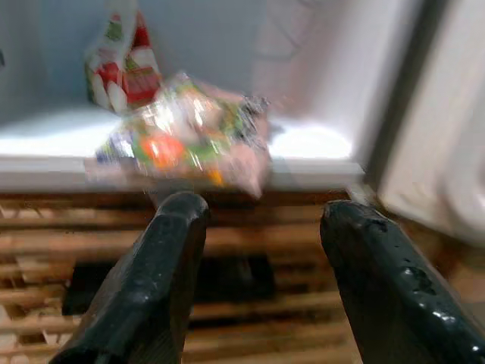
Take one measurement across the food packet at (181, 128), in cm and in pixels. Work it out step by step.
Actual span ~ 11.4 cm
Edges: (124, 119), (266, 142)
Apparent span = sqrt((266 - 124)**2 + (142 - 119)**2) = 144 px
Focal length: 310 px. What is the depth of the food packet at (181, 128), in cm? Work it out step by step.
Depth = focal length * actual span / apparent span = 310 * 11.4 / 144 = 24.5 cm
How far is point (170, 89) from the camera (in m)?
0.27
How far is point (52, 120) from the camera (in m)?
0.30
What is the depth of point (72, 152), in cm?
25.3
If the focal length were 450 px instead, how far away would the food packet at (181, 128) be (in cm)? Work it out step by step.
Depth = focal length * actual span / apparent span = 450 * 11.4 / 144 = 35.6 cm
